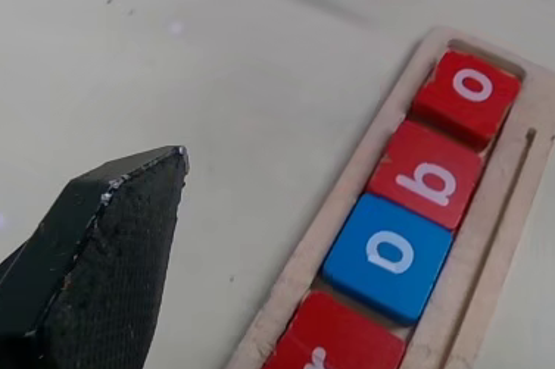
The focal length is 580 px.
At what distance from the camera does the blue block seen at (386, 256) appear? About 172 mm
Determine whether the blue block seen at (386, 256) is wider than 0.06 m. No
